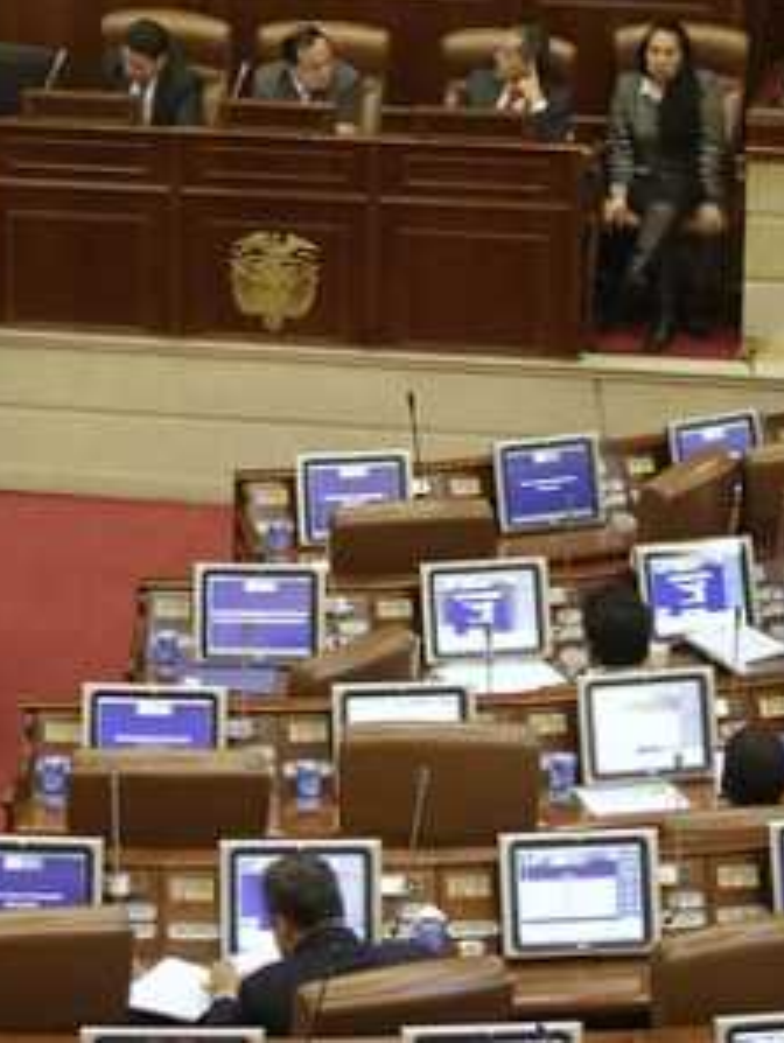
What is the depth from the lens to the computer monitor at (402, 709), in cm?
1113.3
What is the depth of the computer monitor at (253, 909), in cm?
1021.1
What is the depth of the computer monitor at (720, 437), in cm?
1375.8
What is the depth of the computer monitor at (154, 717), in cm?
1123.4
